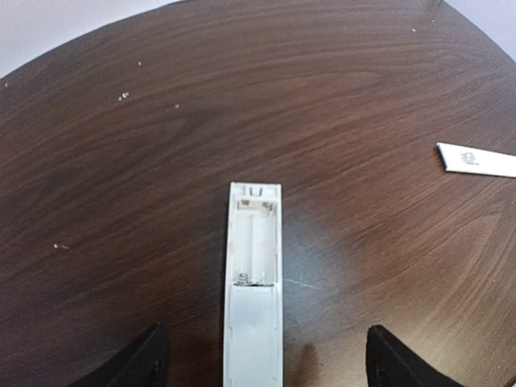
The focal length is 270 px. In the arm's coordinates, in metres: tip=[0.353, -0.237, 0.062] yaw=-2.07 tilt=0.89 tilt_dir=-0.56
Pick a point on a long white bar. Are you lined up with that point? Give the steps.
Long white bar: pixel (253, 304)
Spot straight below the gripper: (262, 338)
Offset right in the picture ≈ -0.005 m
Offset up in the picture ≈ 0.018 m
Picture right, in the arm's axes = (cos(yaw), sin(yaw)) = (cos(-2.07), sin(-2.07)) = (-0.479, -0.878)
Picture up, in the arm's axes = (-sin(yaw), cos(yaw)) = (0.878, -0.479)
Move = offset right * picture right + offset up * picture up = -0.005 * (-0.479, -0.878) + 0.018 * (0.878, -0.479) = (0.018, -0.004) m
New position = tip + move = (0.353, -0.237) + (0.018, -0.004) = (0.371, -0.241) m
Length of the move = sqrt(0.018^2 + (-0.004)^2) = 0.018 m
Lined up (within 0.02 m)? 0.018 < 0.02, so yes
